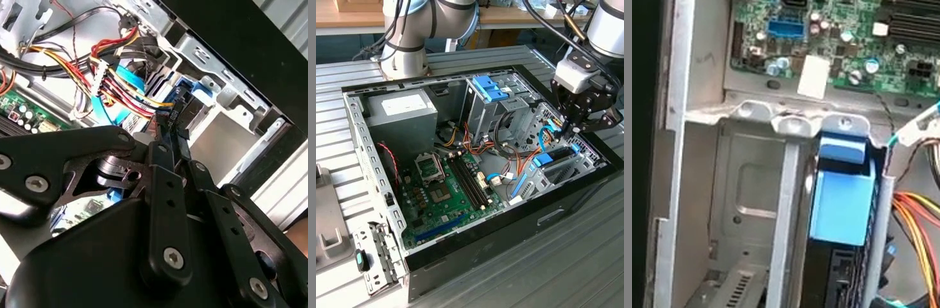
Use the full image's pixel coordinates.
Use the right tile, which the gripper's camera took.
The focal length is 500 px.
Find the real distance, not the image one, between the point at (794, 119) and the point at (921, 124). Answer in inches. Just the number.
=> 4
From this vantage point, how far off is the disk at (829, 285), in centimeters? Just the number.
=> 19
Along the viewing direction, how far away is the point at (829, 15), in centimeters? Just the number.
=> 31
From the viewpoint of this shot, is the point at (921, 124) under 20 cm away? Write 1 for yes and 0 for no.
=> 0
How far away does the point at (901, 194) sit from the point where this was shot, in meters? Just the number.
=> 0.29
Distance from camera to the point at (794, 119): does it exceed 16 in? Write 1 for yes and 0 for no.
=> 0
